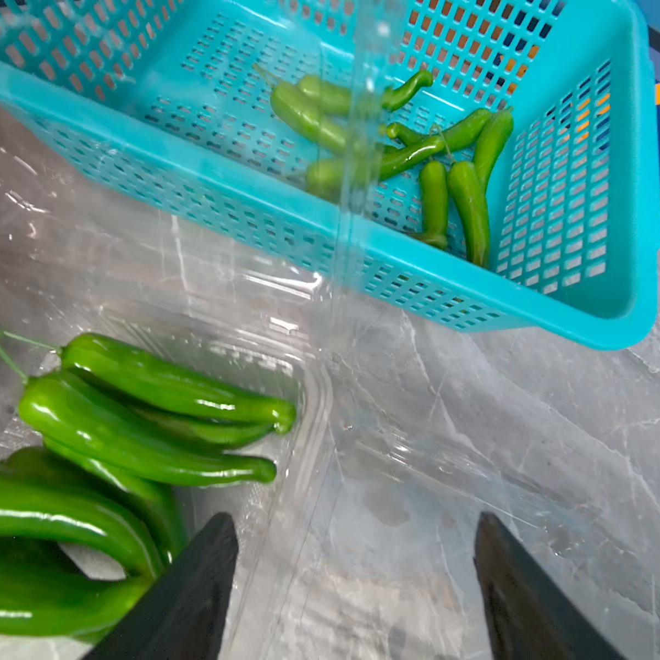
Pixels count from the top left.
the teal basket near column 128, row 81 L-R distance from jaws ... Left: 160mm.
TCP to the teal basket near column 128, row 81 along tool axis ... 238mm.
wrist image vertical delta from the gripper's centerline to the teal basket near column 128, row 81 ... Up: 113mm.
